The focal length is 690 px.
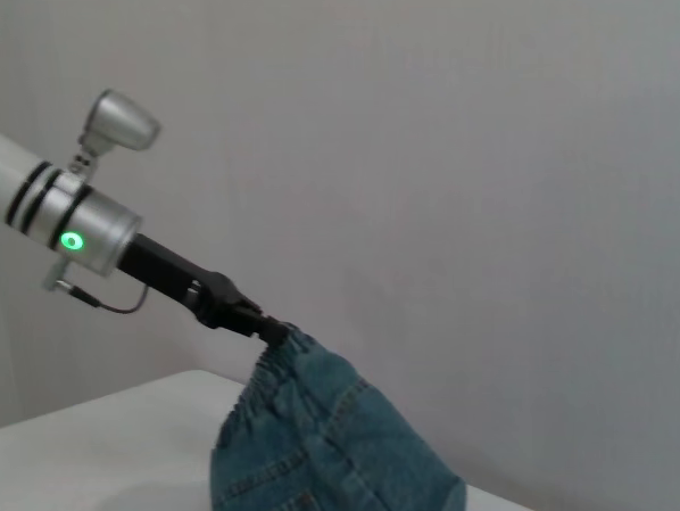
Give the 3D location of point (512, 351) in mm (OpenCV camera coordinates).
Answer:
(141, 78, 564)

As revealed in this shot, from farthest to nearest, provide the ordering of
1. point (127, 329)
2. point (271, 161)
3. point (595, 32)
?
point (127, 329) → point (271, 161) → point (595, 32)

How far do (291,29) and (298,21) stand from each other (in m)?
0.011

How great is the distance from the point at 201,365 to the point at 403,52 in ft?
1.695

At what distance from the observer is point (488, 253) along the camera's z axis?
0.560 m

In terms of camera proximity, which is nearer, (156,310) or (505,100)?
(505,100)

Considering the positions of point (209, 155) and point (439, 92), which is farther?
point (209, 155)

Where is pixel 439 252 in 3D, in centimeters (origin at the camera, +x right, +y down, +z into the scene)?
(8.6, -0.3, 59.4)

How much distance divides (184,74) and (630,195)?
1.667ft

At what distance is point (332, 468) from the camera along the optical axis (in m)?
0.459

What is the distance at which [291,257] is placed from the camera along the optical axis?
72.2 centimetres

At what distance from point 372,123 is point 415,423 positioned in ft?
0.930

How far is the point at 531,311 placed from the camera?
54.4cm

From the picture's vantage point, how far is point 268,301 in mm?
762

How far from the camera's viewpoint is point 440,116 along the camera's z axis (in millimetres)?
567

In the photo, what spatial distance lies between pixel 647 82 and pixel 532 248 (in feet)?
0.468

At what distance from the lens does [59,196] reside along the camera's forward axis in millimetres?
458

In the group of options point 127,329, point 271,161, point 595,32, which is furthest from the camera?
point 127,329

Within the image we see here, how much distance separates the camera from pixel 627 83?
0.466 metres

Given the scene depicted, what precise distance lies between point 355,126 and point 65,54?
50.8 centimetres

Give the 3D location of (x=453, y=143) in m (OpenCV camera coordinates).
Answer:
(0.092, -0.091, 0.563)

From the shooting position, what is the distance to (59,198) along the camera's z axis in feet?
1.504

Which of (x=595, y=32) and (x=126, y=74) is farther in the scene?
(x=126, y=74)
